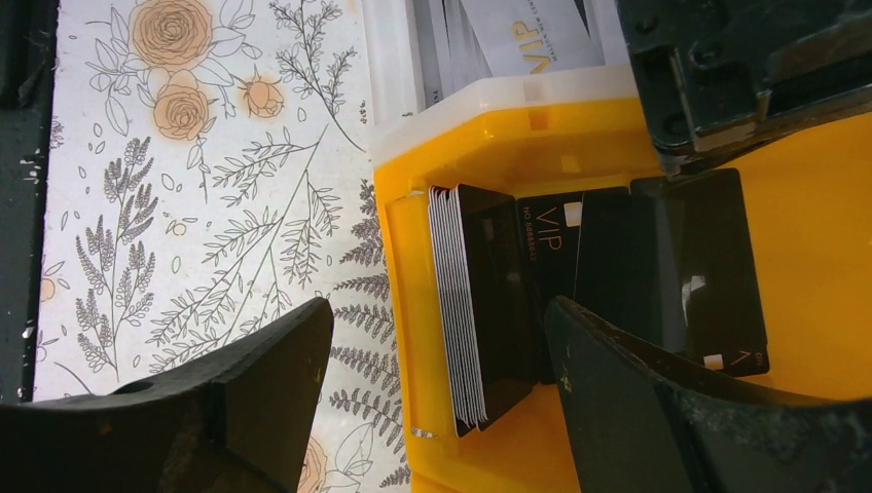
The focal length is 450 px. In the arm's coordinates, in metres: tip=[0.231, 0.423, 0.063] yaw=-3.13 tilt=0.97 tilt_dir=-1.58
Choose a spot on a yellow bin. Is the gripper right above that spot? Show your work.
Yellow bin: at (537, 134)
Spot straight below the gripper: (437, 305)
Gap right in the image ≈ 0.031 m
Gap up in the image ≈ 0.054 m
Image right, in the arm's axes = (cos(yaw), sin(yaw)) = (cos(-3.13), sin(-3.13)) = (-1.000, -0.012)
Image up, in the arm's axes = (-sin(yaw), cos(yaw)) = (0.012, -1.000)
Move = gap right * image right + gap up * image up = 0.031 * (-1.000, -0.012) + 0.054 * (0.012, -1.000) = (-0.030, -0.054) m
Goal = tip + move = (0.231, 0.423) + (-0.030, -0.054) = (0.201, 0.369) m
Distance to move = sqrt((-0.030)^2 + (-0.054)^2) = 0.062 m
Lined up (within 0.02 m)? 0.062 >= 0.02, so no
